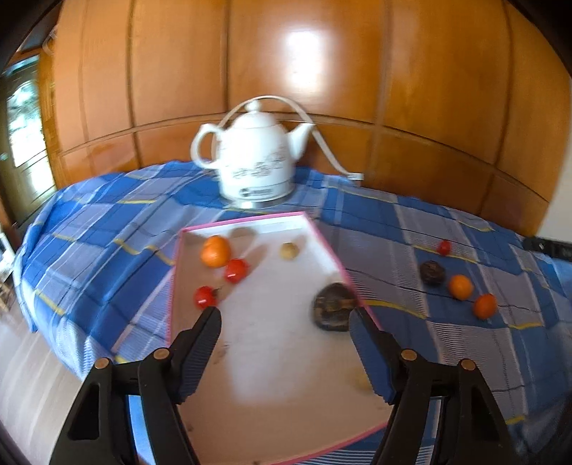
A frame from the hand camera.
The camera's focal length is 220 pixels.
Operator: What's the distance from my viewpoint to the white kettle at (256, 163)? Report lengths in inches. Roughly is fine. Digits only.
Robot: 15
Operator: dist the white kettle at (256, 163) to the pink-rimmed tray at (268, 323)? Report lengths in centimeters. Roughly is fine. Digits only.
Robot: 27
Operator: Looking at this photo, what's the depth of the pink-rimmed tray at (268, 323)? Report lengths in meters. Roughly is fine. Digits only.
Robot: 0.21
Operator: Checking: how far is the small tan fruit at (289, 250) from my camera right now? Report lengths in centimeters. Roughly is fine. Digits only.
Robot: 29
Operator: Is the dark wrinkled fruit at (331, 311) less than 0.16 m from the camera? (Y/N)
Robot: N
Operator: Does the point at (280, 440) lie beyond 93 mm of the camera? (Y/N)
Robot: Y
